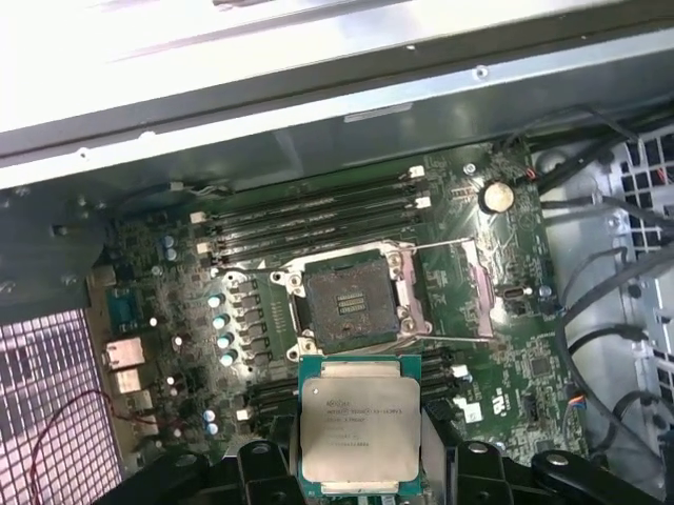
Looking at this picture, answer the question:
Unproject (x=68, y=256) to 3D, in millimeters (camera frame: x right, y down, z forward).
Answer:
(-141, -1, 219)

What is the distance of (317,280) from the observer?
0.29 m

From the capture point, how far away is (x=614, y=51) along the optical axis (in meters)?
0.14

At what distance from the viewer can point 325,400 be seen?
0.15m

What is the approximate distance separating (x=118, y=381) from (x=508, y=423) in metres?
0.27

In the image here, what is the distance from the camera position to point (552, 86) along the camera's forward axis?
7.70 inches

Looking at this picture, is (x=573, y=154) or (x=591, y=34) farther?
(x=573, y=154)

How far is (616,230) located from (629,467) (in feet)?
0.56

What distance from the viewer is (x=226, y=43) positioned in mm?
314

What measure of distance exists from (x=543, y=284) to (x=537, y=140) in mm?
105

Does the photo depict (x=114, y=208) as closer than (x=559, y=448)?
Yes

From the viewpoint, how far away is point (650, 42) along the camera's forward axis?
0.14m

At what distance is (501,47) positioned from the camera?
0.459ft

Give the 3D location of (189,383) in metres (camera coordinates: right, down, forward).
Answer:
(-0.103, 0.088, 0.292)

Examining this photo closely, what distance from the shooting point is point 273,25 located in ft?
1.03

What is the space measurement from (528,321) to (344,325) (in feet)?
0.42

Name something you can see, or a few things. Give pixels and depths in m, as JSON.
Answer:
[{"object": "socket", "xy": [348, 302], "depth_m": 0.290}, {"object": "case", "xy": [316, 96], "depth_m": 0.142}, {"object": "cpu", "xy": [359, 426], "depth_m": 0.150}, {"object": "motherboard", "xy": [506, 368], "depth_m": 0.294}]

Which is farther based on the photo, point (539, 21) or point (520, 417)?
point (520, 417)
